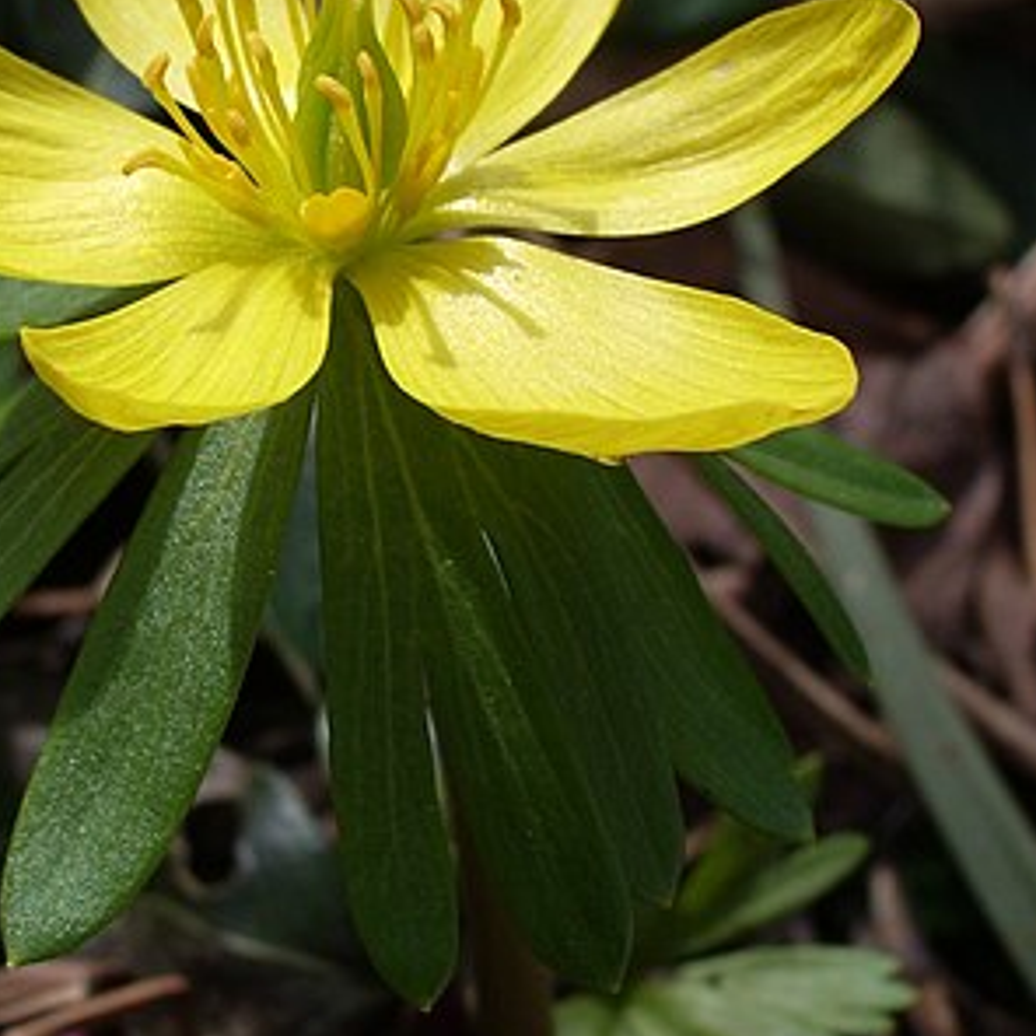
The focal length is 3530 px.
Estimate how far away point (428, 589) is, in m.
0.102
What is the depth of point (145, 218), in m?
0.110
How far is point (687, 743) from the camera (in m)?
0.102
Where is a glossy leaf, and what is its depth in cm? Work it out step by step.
Location: (155, 680)
Edge pixels: (36, 953), (302, 393)
Size in pixels = √((302 − 36)² + (953 − 393)²) = 620 px
Actual size ≈ 1.8 cm
Distance from the camera = focal length × actual size ÷ size in pixels = 3530 × 1.8 ÷ 620 = 10.2 cm
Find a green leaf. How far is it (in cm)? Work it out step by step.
Location: (383, 684)
Edge pixels: (341, 299), (411, 999)
Size in pixels = √((411 − 341)² + (999 − 299)²) = 703 px
Actual size ≈ 2.0 cm
Distance from the camera = focal length × actual size ÷ size in pixels = 3530 × 2.0 ÷ 703 = 10.0 cm
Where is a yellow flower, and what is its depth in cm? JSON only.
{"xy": [334, 131], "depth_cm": 11.0}
